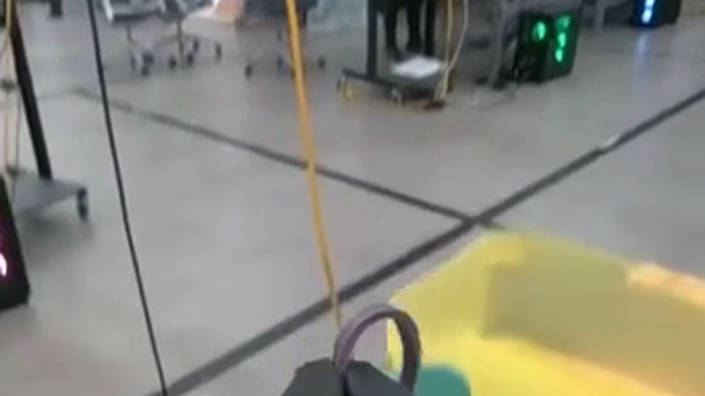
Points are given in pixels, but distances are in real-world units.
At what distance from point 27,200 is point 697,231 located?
2714 millimetres

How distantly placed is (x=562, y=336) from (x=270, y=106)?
13.204 ft

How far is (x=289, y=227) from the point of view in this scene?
2.797 metres

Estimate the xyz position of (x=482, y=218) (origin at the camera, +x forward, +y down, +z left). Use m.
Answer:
(2.863, 0.093, -0.526)

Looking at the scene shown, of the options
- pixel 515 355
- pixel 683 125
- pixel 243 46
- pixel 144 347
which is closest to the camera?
pixel 515 355

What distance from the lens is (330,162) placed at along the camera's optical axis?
135.36 inches

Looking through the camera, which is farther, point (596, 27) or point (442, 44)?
point (596, 27)

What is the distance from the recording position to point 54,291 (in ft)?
7.600

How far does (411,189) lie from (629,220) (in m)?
0.902

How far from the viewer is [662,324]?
0.360m

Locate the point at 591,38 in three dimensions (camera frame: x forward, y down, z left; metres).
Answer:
(5.722, -1.249, -1.879)

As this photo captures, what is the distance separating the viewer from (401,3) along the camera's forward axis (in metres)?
4.569

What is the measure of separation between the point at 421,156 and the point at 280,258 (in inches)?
47.97

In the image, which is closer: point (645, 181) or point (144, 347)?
point (144, 347)

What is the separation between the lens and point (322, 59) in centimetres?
527.2

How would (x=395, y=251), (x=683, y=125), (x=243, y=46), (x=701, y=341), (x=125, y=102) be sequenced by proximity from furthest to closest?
1. (x=243, y=46)
2. (x=125, y=102)
3. (x=683, y=125)
4. (x=395, y=251)
5. (x=701, y=341)

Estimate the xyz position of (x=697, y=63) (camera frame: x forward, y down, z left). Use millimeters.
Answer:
(4954, -898, -2329)

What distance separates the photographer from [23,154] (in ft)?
10.519

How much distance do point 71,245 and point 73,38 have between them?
117.61 inches

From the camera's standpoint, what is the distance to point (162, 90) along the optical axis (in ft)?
15.512

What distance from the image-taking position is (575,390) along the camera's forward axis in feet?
1.223

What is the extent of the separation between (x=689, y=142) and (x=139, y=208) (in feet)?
8.987

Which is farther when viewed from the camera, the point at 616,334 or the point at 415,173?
the point at 415,173
